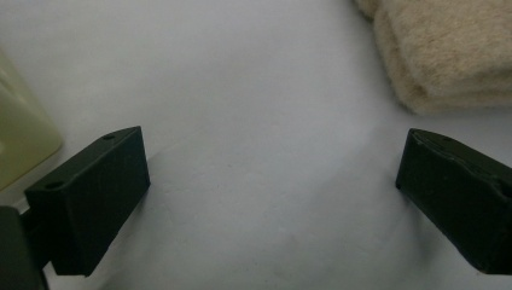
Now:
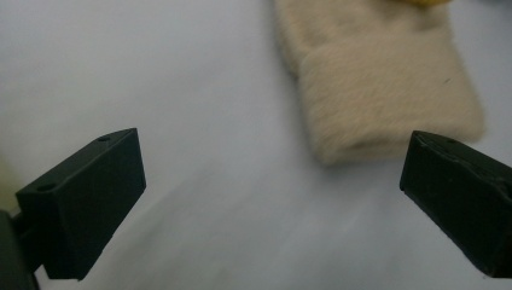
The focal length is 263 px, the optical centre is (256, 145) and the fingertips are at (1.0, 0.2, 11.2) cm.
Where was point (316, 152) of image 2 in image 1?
[410, 94]
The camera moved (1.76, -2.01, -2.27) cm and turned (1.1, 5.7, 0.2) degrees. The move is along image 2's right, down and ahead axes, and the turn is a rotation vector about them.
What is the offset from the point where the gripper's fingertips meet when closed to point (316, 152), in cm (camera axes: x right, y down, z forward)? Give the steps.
In image 1: (410, 94)
Lens distortion: small
Without the rotation = (410, 94) rotated by (-1.1, -5.7, -0.2) degrees = (376, 101)
Shift in x = 376 − 316 = 60 px
Pixels from centre = 376 − 256 = 120 px
Depth = (focal length × move right − pixels from centre × move ahead) / shift = (263 × 1.76 − 120 × (-2.27)) / 60 = (462.88 − (-272.4)) / 60 = 735.28 / 60 = 12.3 cm
Right of the camera = (x − centre x) × depth / focal length = (316 − 256) × 12.3 / 263 = 2.8 cm
Down from the camera = (y − centre y) × depth / focal length = (152 − 145) × 12.3 / 263 = 0.3 cm
From the fingertips = (right, down, depth) − fingertips = (2.8, 0.3, 12.3) − (1.0, 0.2, 11.2) = (1.8, 0.1, 1.1) cm
If I closed now, would that point be between the fingertips? maybe
